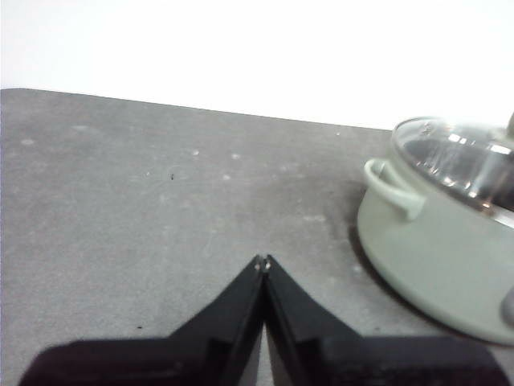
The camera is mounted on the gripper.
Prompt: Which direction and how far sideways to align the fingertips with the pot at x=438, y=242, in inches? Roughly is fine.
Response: right 6 in

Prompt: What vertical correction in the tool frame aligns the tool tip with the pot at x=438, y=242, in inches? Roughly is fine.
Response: down 3 in

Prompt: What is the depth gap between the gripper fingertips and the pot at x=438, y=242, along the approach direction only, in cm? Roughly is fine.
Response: about 17 cm

